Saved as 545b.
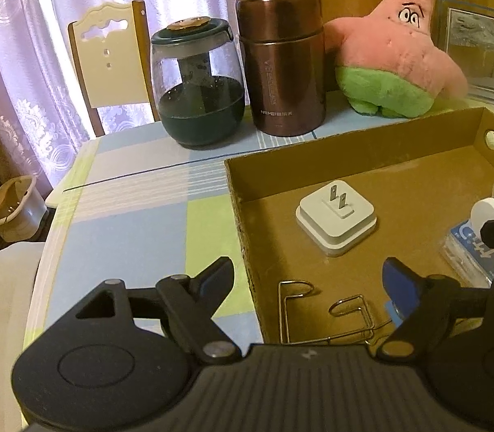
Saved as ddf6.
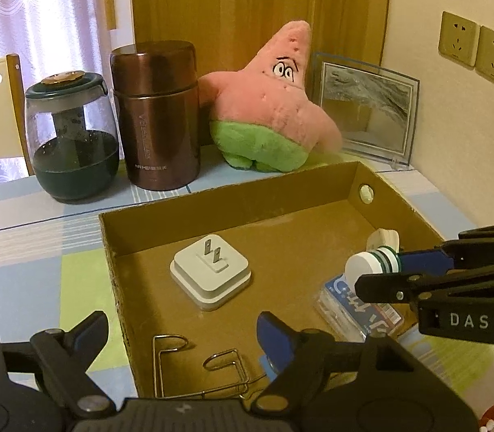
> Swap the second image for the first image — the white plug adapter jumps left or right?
right
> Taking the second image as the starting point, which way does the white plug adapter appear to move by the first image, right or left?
right
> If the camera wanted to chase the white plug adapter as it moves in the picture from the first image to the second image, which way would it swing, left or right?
left
